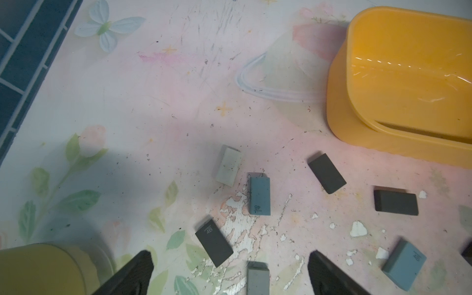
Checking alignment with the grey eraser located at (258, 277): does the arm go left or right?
right

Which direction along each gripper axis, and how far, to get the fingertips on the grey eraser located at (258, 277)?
right by 29 mm, down by 110 mm, forward by 45 mm

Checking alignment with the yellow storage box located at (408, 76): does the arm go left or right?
right

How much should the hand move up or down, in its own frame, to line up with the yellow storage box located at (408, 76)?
up by 74 mm

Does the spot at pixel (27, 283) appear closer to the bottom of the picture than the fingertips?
yes

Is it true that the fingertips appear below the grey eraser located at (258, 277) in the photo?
no

